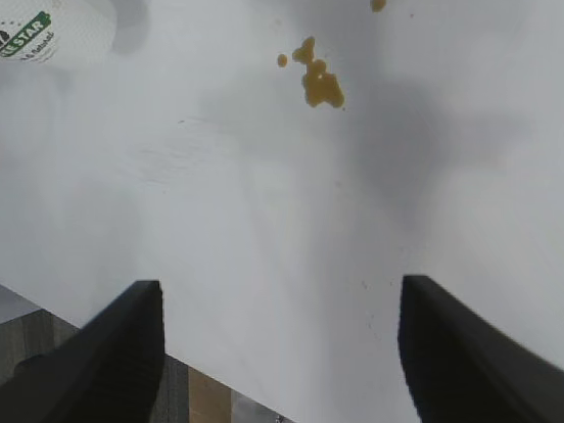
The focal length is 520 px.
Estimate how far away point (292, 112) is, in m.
0.355
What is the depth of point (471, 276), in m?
0.298
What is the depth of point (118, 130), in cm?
45.4
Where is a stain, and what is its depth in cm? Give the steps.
Pixel: (321, 84)
Opposite edges: (302, 42), (326, 103)
Size in the image = sqrt((326 - 302)^2 + (103 - 42)^2) = 66 px
Actual size ≈ 4.4 cm
Depth = focal length * actual size / size in the image = 520 * 4.4 / 66 = 34.7 cm
